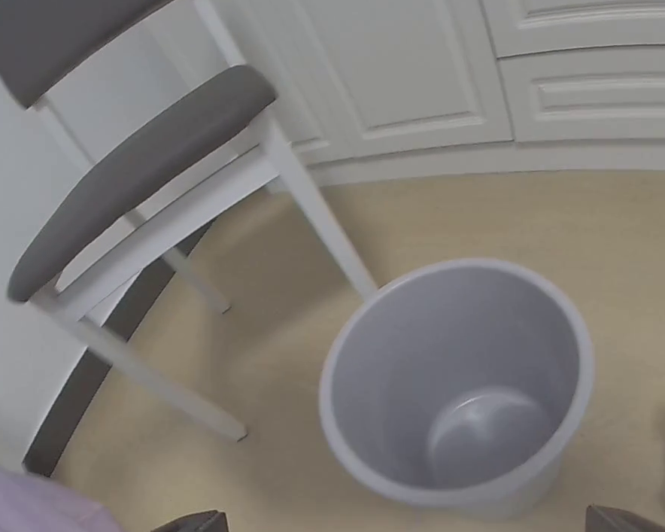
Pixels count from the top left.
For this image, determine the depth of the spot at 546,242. 62.3 centimetres
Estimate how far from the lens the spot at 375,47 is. 73.2 centimetres
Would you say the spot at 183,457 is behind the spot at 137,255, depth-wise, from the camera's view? yes
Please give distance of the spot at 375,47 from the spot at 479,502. 78.7 centimetres
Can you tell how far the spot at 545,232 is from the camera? 64.0 centimetres
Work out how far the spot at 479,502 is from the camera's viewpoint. 20.8 centimetres
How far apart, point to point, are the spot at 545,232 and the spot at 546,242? 2.6 centimetres
